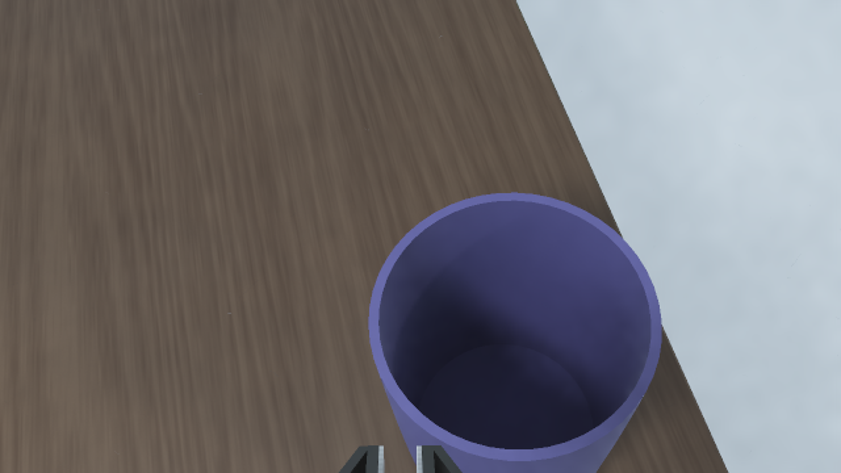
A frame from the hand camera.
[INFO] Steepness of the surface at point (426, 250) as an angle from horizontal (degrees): 90
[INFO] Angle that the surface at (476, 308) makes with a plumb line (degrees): 1
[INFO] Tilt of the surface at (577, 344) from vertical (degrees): 2
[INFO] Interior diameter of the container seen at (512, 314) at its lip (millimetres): 103
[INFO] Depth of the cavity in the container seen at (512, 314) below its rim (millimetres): 152
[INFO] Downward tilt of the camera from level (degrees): 60
